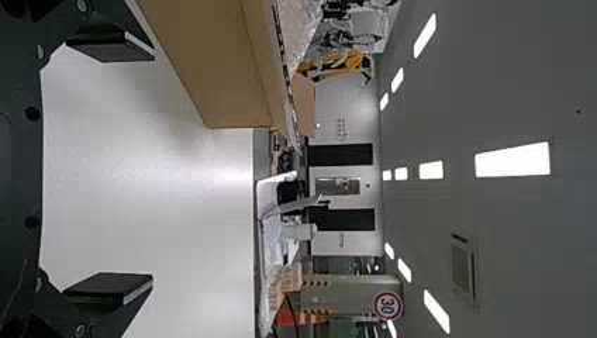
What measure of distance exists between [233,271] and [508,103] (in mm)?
3360

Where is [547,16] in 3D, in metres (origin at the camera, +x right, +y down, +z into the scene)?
(2.014, -1.234, 2.453)

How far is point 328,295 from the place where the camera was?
8.068 metres

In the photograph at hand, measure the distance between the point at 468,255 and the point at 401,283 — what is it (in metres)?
4.374

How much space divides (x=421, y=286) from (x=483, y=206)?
125.86 inches

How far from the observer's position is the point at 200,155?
49.3cm

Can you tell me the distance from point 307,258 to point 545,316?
344.92 inches

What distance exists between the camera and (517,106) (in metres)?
2.853

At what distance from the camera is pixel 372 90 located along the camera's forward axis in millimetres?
10901

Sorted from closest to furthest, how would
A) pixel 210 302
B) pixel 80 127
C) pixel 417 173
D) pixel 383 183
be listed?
pixel 80 127, pixel 210 302, pixel 417 173, pixel 383 183

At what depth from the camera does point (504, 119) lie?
120.66 inches

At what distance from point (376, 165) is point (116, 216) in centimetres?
1095.3

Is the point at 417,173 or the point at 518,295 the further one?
the point at 417,173

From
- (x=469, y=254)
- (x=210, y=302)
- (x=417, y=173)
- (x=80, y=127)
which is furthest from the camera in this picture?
(x=417, y=173)

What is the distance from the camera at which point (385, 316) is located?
186.60 inches

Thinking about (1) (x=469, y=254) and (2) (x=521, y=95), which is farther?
(1) (x=469, y=254)

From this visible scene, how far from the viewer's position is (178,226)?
1.409ft

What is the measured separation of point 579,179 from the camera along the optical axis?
214.2 cm

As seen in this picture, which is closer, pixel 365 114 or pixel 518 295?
pixel 518 295

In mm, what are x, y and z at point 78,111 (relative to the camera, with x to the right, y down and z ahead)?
(-204, -52, 279)

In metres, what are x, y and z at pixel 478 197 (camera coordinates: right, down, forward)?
(2.174, 0.365, 3.676)

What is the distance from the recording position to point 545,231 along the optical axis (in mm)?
2484

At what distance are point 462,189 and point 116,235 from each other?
4.488 meters
